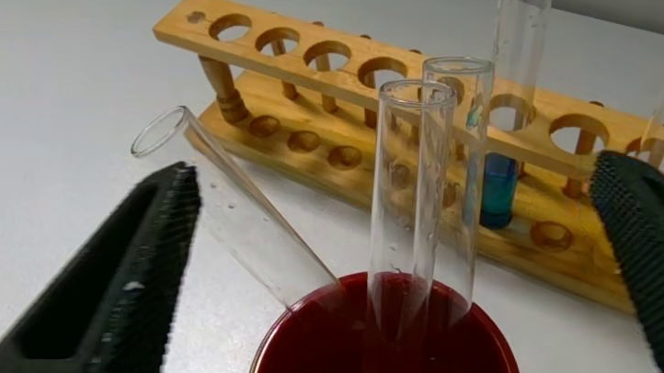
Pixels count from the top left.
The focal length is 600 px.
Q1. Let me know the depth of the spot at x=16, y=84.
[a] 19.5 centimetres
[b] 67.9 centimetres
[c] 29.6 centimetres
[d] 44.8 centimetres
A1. [d]

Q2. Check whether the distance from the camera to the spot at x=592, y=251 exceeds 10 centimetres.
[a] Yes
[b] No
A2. [a]

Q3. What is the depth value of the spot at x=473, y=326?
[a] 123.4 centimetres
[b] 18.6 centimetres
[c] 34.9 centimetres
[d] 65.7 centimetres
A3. [b]

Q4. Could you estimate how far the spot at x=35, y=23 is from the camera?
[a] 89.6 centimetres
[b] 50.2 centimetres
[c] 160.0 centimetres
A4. [b]

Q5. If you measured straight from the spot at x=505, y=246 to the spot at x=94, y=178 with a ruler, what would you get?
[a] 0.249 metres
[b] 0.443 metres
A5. [a]

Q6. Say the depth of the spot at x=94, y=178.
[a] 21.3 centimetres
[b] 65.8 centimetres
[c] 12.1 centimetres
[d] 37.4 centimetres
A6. [d]

